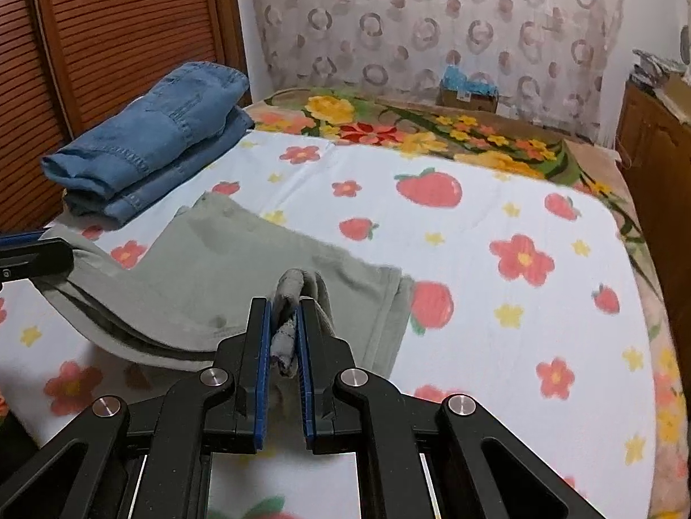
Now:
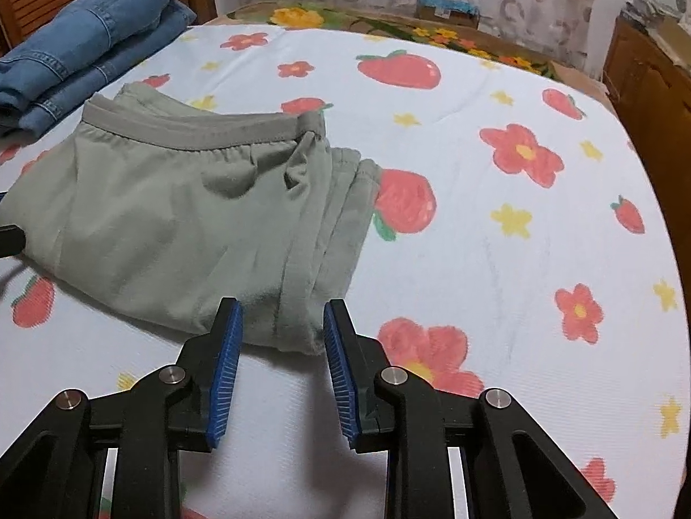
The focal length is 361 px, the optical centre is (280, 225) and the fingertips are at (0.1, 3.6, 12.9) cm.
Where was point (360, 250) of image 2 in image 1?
[400, 343]
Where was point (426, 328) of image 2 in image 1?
[445, 393]
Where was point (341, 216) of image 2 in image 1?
[387, 319]
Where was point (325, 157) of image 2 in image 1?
[378, 274]
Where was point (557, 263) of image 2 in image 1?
[540, 344]
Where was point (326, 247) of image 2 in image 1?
[379, 339]
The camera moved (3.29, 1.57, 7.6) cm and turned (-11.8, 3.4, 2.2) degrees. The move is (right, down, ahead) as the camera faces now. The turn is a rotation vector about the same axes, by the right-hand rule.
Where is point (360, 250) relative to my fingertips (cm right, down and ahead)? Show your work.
In image 1: (400, 343)
Lens distortion: too large to triangulate
Depth ≈ 16.0 cm
Right of the camera = (x - centre x) × depth / focal length = (360 - 280) × 16.0 / 361 = 3.5 cm
Down from the camera = (y - centre y) × depth / focal length = (250 - 225) × 16.0 / 361 = 1.1 cm
From the fingertips = (right, down, depth) - fingertips = (3.5, 1.1, 16.0) - (0.1, 3.6, 12.9) = (3.4, -2.5, 3.1) cm
Between the fingers? no
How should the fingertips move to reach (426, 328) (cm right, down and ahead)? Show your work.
In image 1: (445, 393)
Lens distortion: too large to triangulate
Depth ≈ 13.9 cm
Right of the camera ≈ 6.2 cm
Down from the camera ≈ 4.4 cm
From the fingertips = (right, down, depth) - fingertips = (6.2, 4.4, 13.9) - (0.1, 3.6, 12.9) = (6.1, 0.8, 1.0) cm
Between the fingers? no
